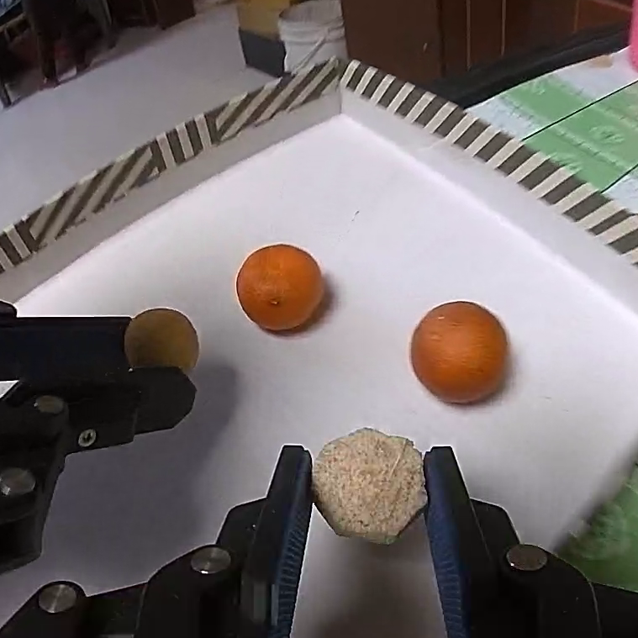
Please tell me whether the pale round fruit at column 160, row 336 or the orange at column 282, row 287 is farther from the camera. The orange.
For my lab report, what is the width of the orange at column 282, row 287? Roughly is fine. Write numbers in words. Thirty-one millimetres.
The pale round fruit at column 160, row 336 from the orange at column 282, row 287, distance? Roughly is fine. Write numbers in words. Forty-eight millimetres.
